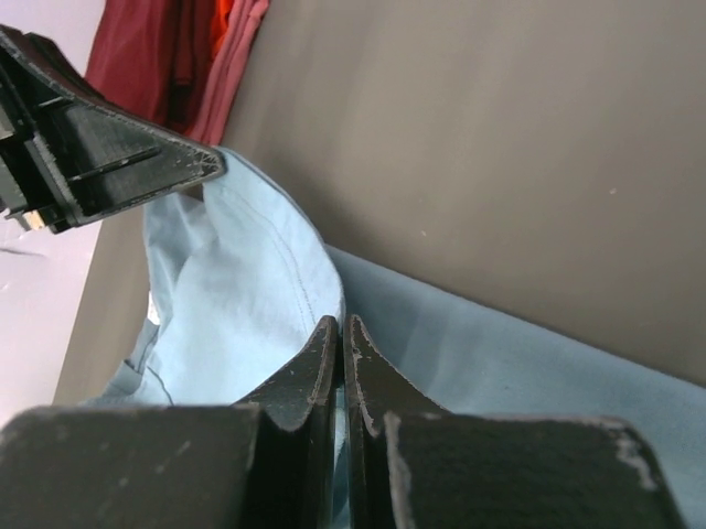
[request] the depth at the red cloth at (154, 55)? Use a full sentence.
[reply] The distance between the lens and the red cloth at (154, 55) is 322 mm.
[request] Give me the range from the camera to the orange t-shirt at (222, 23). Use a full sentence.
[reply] From the lens, the orange t-shirt at (222, 23) is about 330 mm away.
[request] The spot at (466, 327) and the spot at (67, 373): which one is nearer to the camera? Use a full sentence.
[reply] Between the spot at (466, 327) and the spot at (67, 373), the lens is nearest to the spot at (466, 327).
